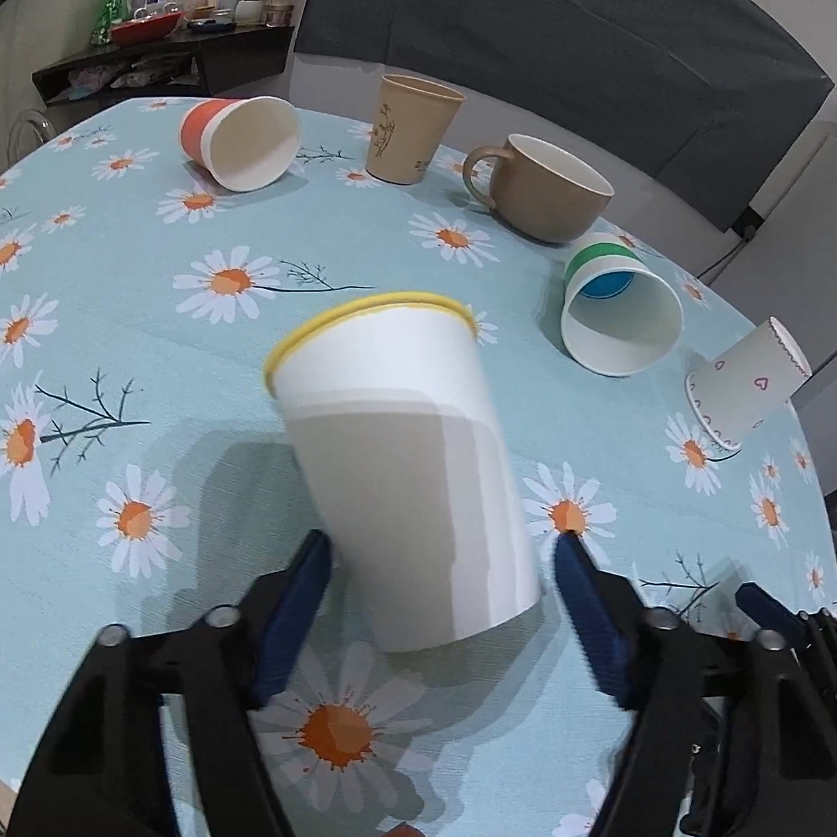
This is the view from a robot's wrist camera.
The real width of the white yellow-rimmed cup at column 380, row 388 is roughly 0.055 m.
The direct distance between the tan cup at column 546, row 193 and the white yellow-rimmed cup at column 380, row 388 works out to 0.249 m.
